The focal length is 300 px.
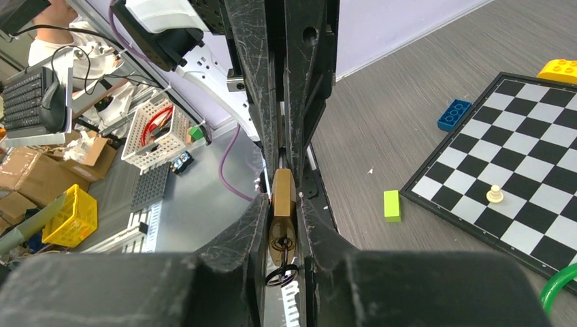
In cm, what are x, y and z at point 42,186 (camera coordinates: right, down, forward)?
(-221.8, 19.5, 260.6)

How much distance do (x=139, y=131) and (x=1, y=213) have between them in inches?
85.33

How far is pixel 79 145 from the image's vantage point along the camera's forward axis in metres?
2.929

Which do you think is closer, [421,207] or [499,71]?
[421,207]

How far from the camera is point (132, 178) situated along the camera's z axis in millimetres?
2717

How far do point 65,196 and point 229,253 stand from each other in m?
3.181

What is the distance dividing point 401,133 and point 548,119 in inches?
9.10

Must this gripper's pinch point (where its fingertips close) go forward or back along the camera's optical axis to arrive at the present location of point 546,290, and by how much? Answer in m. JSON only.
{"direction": "forward", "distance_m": 0.201}

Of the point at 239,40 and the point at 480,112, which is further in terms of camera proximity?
the point at 480,112

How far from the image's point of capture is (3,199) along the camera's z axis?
2.339 m

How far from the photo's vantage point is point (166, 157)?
97.1 centimetres

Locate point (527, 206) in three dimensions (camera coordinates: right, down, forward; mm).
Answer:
(338, 59, 414)

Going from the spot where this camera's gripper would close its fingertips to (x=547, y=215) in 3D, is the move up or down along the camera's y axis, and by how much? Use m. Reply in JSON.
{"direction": "down", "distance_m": 0.053}

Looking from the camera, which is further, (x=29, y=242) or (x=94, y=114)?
(x=29, y=242)

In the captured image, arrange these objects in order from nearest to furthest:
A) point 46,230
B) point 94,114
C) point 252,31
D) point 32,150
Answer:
point 252,31
point 94,114
point 46,230
point 32,150

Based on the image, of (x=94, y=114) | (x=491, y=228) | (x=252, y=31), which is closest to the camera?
(x=252, y=31)

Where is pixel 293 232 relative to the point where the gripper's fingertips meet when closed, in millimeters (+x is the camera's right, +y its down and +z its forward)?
(5, 12, -27)

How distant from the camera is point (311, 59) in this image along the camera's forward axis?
155mm

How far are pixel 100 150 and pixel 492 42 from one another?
10.949 ft

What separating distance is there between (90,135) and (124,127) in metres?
2.018

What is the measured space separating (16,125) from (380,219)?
81.7 centimetres

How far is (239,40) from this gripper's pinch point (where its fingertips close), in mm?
85

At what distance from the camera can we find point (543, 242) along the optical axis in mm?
383

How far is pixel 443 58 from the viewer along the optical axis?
0.670 m

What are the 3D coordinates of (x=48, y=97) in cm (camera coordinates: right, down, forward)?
(-47.9, -13.3, 57.7)

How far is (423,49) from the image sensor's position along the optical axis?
2.352 ft

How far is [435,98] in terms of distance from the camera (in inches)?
24.31
